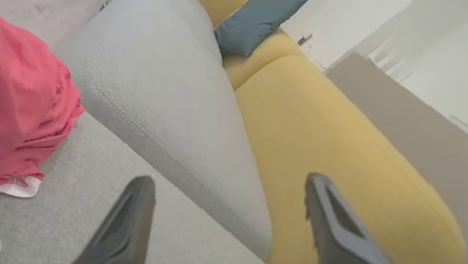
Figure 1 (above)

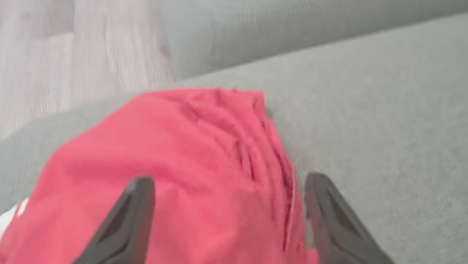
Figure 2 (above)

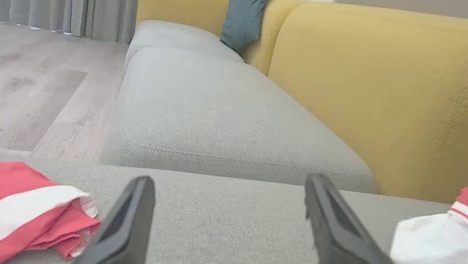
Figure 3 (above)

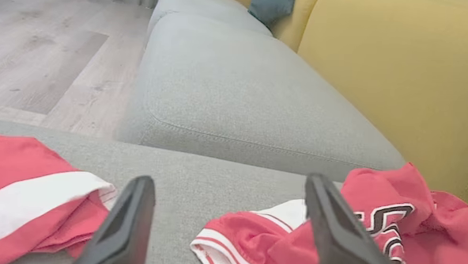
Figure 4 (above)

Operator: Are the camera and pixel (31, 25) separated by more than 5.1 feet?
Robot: Yep
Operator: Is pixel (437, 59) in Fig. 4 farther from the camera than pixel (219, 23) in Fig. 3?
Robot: Nope
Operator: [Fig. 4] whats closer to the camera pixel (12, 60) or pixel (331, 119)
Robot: Pixel (331, 119)
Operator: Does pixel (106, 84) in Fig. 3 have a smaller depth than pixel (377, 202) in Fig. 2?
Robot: Nope
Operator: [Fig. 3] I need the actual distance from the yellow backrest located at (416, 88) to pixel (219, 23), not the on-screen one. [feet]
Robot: 7.3 feet
